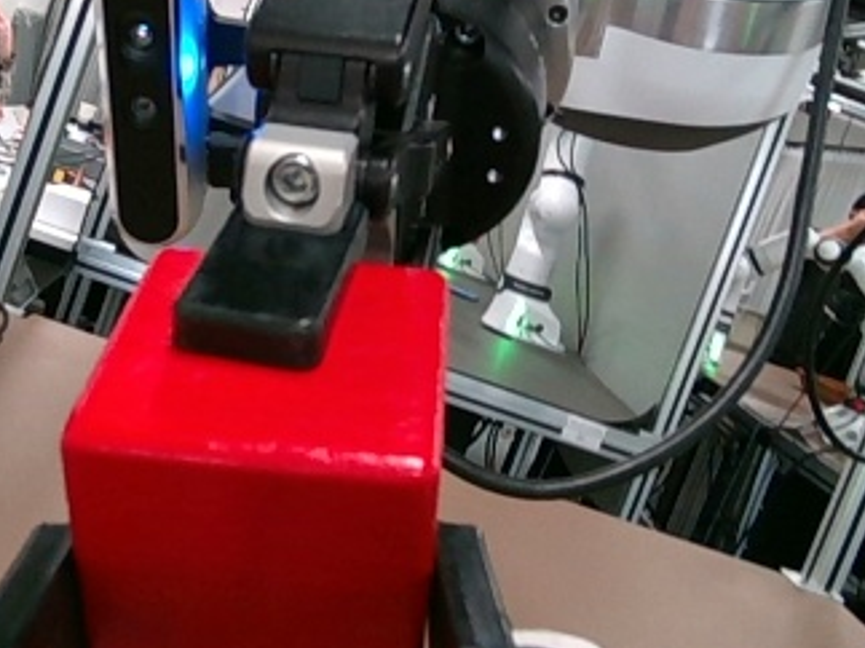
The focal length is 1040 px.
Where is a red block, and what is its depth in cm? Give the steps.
Pixel: (253, 502)
Opposite edges: (66, 468), (435, 493)
Span in pixels = √((435 - 66)² + (493 - 468)²) = 370 px
Physical span ≈ 4.8 cm
Distance = focal length · physical span / span in pixels = 1040 · 4.8 / 370 = 13.5 cm
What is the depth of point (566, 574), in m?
1.13
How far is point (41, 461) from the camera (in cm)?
92.7
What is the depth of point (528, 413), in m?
2.00
